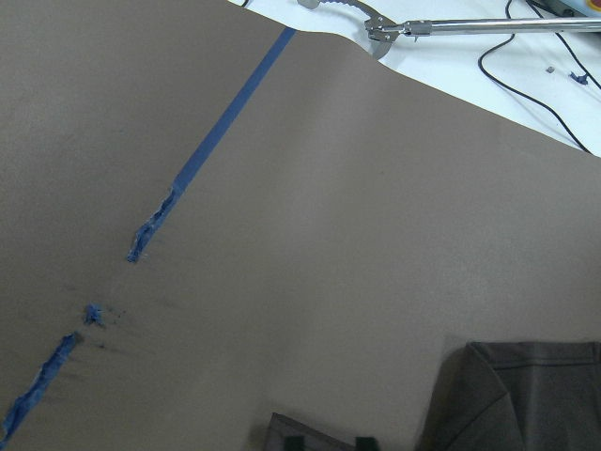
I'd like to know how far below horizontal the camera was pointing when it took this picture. 58 degrees
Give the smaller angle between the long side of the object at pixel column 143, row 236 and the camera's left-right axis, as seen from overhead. 68 degrees
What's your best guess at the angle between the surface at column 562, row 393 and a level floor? 0 degrees
